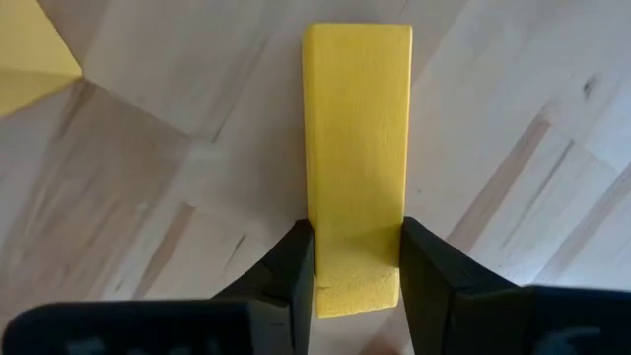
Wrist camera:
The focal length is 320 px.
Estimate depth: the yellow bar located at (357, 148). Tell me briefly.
The range from the camera to the yellow bar located at (357, 148) is 9.1 centimeters.
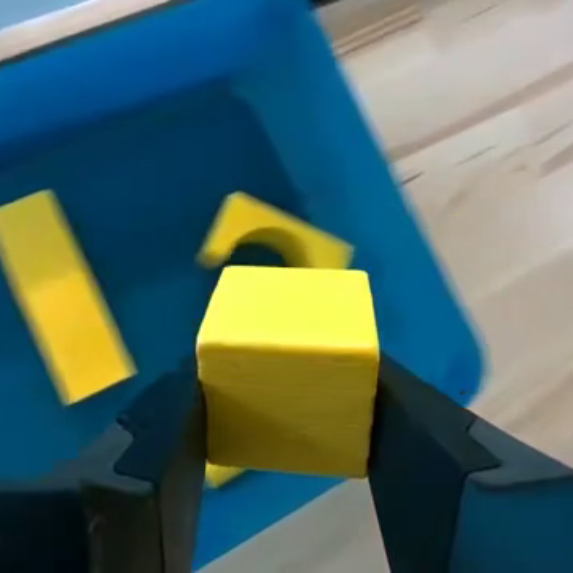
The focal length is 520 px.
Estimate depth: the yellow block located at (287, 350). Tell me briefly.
The range from the camera to the yellow block located at (287, 350) is 8.5 centimeters.
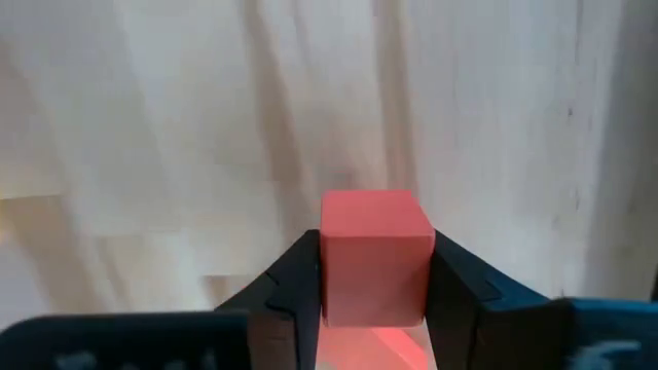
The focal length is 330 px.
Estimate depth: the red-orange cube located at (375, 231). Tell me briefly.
The range from the camera to the red-orange cube located at (375, 231) is 8.2 centimeters.
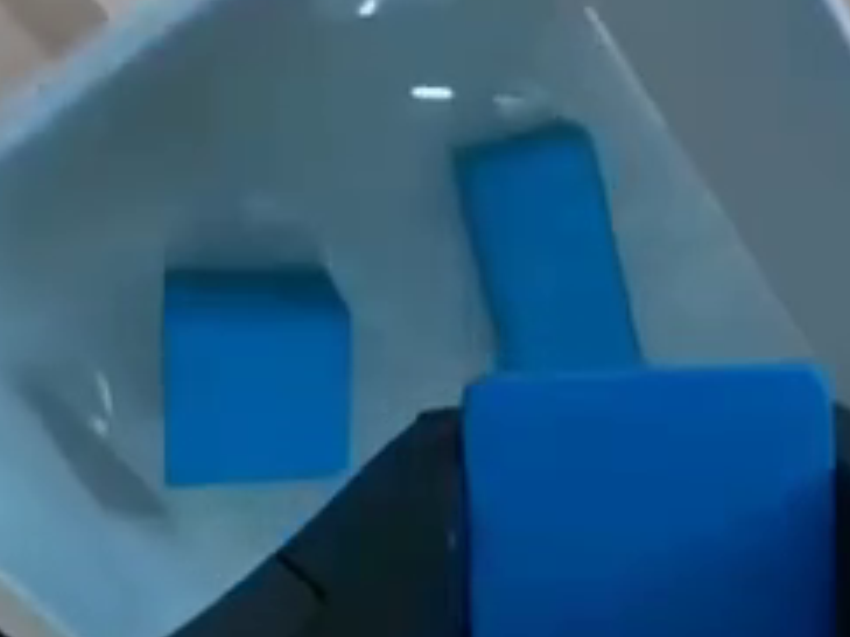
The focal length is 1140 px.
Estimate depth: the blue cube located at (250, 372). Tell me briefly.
The range from the camera to the blue cube located at (250, 372) is 18.3 centimeters.
